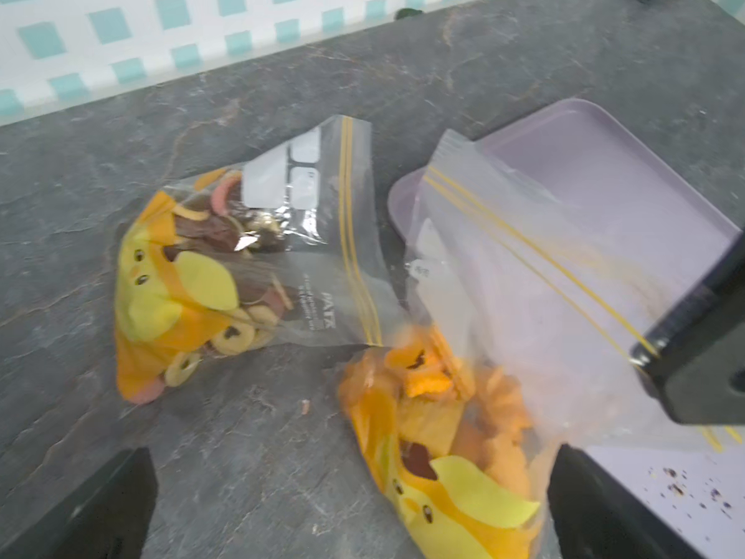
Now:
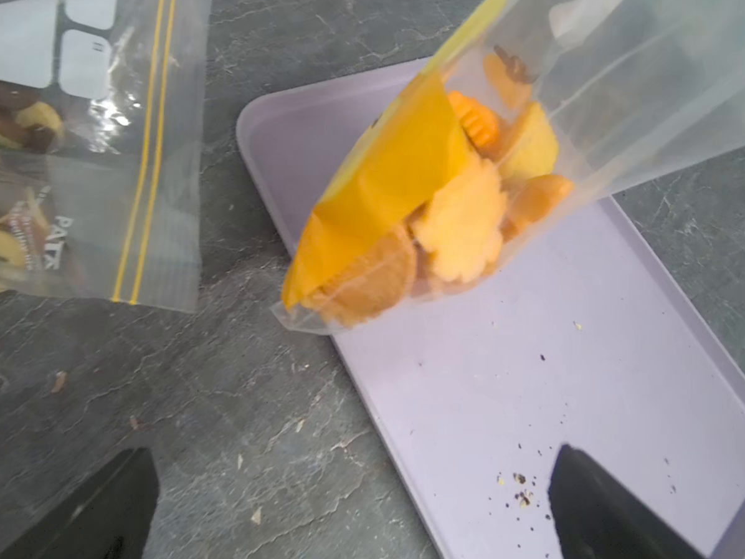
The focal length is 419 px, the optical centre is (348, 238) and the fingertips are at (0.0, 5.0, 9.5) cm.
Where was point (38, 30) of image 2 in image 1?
[277, 172]
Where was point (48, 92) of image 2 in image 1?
[284, 210]
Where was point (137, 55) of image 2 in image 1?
[333, 175]
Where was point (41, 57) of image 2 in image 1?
[279, 188]
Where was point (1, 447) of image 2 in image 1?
[280, 453]
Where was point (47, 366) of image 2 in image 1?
[296, 396]
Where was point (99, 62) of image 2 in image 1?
[313, 184]
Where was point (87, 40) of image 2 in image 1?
[305, 172]
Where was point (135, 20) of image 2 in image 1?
[330, 151]
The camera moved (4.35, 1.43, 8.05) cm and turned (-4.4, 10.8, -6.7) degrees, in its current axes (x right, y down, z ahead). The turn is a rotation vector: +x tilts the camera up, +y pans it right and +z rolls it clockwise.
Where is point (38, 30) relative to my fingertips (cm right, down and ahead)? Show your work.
In image 1: (277, 172)
Lens distortion: small
With the camera's turn undone = (277, 172) rotated by (4.4, -10.8, 6.7) degrees = (201, 121)
Shift in x = 201 - 38 = 163 px
Pixels from centre = 201 - 348 = -147 px
Depth = (focal length * move right - pixels from centre * move ahead) / shift = (419 * 4.35 - (-147) * 8.05) / 163 = (1822.65 - (-1183.35)) / 163 = 3006 / 163 = 18.4 cm
Right of the camera ≈ -13.7 cm
Down from the camera ≈ -8.5 cm
From the fingertips = (right, down, depth) - fingertips = (-13.7, -8.5, 18.4) - (0.0, 5.0, 9.5) = (-13.7, -13.5, 8.9) cm
Between the fingers? no
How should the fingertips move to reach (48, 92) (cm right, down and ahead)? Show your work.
In image 1: (284, 210)
Lens distortion: small
With the camera's turn undone = (284, 210) rotated by (4.4, -10.8, 6.7) degrees = (205, 163)
Shift in x = 205 - 48 = 157 px
Pixels from centre = 205 - 348 = -143 px
Depth = (focal length * move right - pixels from centre * move ahead) / shift = (419 * 4.35 - (-143) * 8.05) / 157 = (1822.65 - (-1151.15)) / 157 = 2973.8 / 157 = 18.9 cm
Right of the camera ≈ -13.6 cm
Down from the camera ≈ -6.1 cm
From the fingertips = (right, down, depth) - fingertips = (-13.6, -6.1, 18.9) - (0.0, 5.0, 9.5) = (-13.6, -11.1, 9.4) cm
Between the fingers? no
